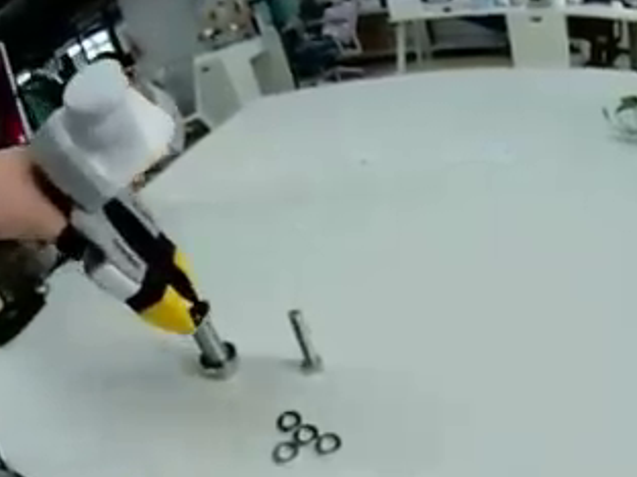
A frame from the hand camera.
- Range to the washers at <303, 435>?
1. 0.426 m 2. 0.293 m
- 2
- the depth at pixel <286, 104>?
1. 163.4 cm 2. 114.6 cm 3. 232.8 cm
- 2
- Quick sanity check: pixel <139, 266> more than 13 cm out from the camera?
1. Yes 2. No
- 1
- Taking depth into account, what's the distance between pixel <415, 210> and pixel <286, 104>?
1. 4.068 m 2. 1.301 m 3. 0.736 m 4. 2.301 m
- 3
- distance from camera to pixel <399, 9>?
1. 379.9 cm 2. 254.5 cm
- 2
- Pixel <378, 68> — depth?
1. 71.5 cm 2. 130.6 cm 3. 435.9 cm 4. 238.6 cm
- 3
